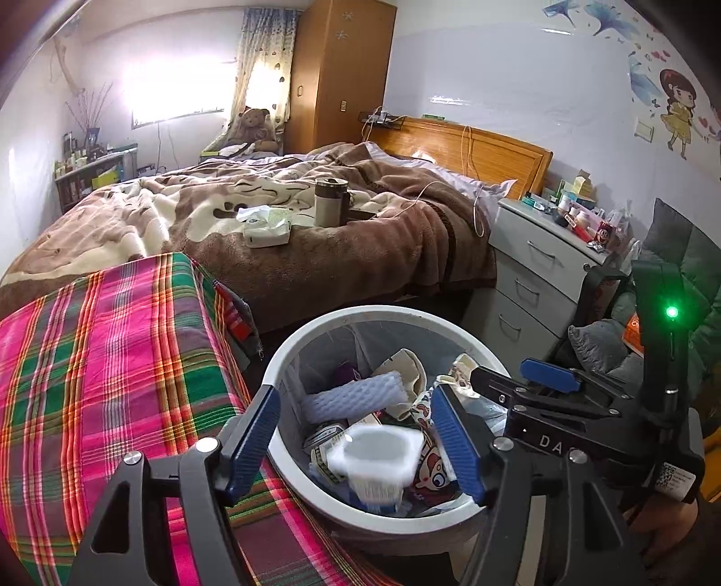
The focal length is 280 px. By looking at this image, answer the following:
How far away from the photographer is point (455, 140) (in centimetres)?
119.6

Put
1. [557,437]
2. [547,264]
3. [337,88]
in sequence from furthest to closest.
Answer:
[337,88] → [547,264] → [557,437]

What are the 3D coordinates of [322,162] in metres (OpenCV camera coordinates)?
(-0.190, -0.822, 1.313)

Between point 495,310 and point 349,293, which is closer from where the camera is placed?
point 349,293

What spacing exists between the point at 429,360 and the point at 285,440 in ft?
0.632

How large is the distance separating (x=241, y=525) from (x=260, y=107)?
2.731m

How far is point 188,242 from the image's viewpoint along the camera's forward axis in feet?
1.688

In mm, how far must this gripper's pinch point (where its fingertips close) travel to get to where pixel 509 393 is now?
91

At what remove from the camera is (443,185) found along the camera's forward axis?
33.30 inches

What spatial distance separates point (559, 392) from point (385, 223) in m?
0.608

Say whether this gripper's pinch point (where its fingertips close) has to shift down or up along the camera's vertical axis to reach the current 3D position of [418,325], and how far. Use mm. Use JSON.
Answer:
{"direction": "up", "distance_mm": 25}

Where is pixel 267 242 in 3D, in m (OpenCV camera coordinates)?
(-0.191, -0.157, 0.550)

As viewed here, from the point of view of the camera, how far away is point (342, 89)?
1501 mm

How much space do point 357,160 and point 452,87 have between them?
0.815 metres

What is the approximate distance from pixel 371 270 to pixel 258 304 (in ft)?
0.899

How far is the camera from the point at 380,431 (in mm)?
227

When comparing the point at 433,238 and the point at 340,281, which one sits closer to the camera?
the point at 340,281

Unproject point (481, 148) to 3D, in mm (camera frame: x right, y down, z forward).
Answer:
(607, -825, 1079)

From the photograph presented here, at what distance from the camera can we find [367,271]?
646mm

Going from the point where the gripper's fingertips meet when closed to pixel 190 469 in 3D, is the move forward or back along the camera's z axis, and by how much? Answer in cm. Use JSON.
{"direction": "back", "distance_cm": 7.1}

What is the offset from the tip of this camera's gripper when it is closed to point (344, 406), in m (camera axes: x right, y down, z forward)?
(-0.013, 0.053, 0.133)

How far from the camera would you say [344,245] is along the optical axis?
0.613 metres

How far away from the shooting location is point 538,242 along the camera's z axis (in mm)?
678

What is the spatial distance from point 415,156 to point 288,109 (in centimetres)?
136.5

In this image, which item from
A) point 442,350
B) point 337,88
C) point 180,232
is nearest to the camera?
point 442,350

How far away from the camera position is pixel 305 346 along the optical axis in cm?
27.4

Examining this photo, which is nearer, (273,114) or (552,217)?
(552,217)
